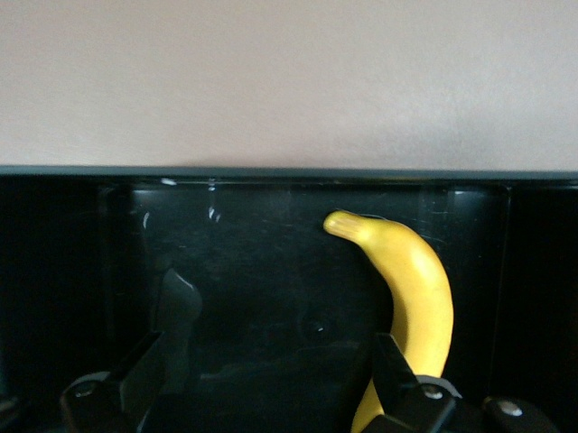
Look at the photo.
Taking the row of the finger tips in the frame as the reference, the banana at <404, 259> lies above it.
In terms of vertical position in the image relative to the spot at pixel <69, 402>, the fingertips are further up.
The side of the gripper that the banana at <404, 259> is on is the right.
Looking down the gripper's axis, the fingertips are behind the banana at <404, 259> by 0.07 m.
